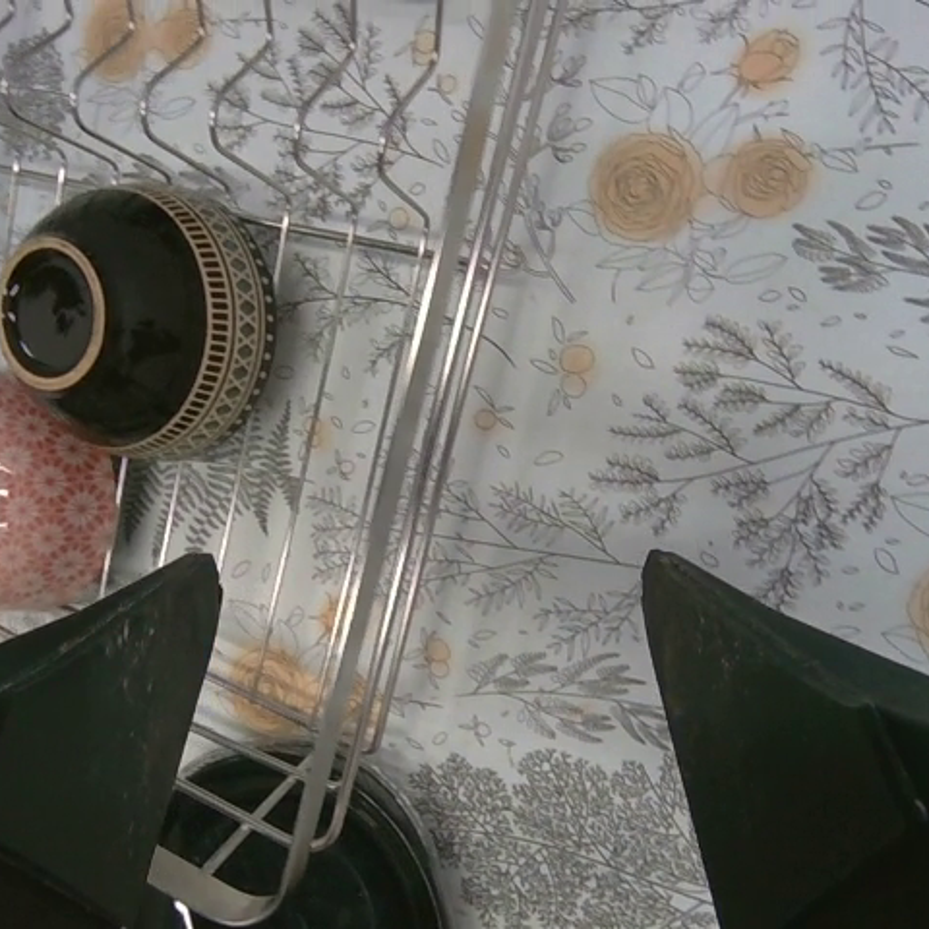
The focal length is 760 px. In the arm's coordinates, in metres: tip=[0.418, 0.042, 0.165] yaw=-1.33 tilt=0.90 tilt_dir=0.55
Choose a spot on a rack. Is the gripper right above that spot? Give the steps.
Rack: at (29, 130)
Where the gripper would land: (579, 512)
Offset right in the image ≈ -0.276 m
Offset up in the image ≈ 0.186 m
Image right, in the arm's axes = (cos(yaw), sin(yaw)) = (cos(-1.33), sin(-1.33)) = (0.238, -0.971)
Image up, in the arm's axes = (-sin(yaw), cos(yaw)) = (0.971, 0.238)
Move = offset right × image right + offset up × image up = -0.276 × (0.238, -0.971) + 0.186 × (0.971, 0.238) = (0.115, 0.312) m
Goal = tip + move = (0.418, 0.042) + (0.115, 0.312) = (0.533, 0.354) m
Length of the move = √(0.115² + 0.312²) = 0.333 m
Lined up (within 0.02 m)? 0.333 ≥ 0.02, so no
